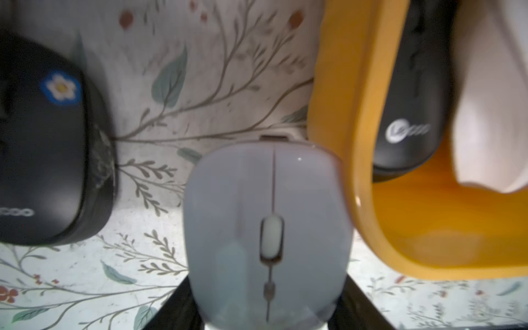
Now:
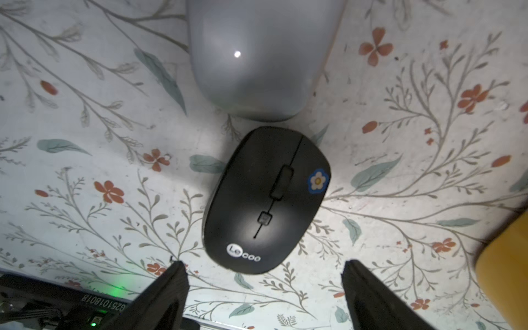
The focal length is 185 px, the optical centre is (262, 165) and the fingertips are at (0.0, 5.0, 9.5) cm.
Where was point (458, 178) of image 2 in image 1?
[265, 55]
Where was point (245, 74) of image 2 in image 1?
out of view
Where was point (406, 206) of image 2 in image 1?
[235, 111]
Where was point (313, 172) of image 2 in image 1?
[47, 75]
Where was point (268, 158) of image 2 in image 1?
out of view
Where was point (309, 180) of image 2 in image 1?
[44, 86]
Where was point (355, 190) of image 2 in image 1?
[165, 108]
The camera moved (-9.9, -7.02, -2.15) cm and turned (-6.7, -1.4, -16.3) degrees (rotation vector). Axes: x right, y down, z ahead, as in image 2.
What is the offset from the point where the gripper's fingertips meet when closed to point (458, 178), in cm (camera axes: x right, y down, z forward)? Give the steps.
Match in image 1: (265, 55)
Lens distortion: small
Without the rotation = (265, 55) rotated by (6.7, 1.4, 16.3) degrees = (306, 30)
Disparity in x = 306 - 458 = -152 px
Pixels from centre = 306 - 262 = 44 px
Depth = (focal length × move right - pixels from centre × move ahead) / disparity = (185 × (-9.9) - 44 × (-2.15)) / (-152) = (-1831.5 - (-94.6)) / (-152) = -1736.9 / (-152) = 11.4 cm
Right of the camera = (x - centre x) × depth / focal length = (458 - 262) × 11.4 / 185 = 12.1 cm
Down from the camera = (y - centre y) × depth / focal length = (178 - 165) × 11.4 / 185 = 0.8 cm
Offset = (right, down, depth) - fingertips = (12.1, 0.8, 11.4) - (0.0, 5.0, 9.5) = (12.1, -4.2, 1.9) cm
Between the fingers? no
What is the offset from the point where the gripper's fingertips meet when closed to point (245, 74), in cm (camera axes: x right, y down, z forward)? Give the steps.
Match in image 1: out of view, so can't triangulate
Estimated depth ≈ 7.8 cm
Right of the camera ≈ -0.7 cm
Down from the camera ≈ -3.6 cm
Offset = (right, down, depth) - fingertips = (-0.7, -3.6, 7.8) - (0.0, 5.0, 9.5) = (-0.7, -8.6, -1.7) cm
Between the fingers? no
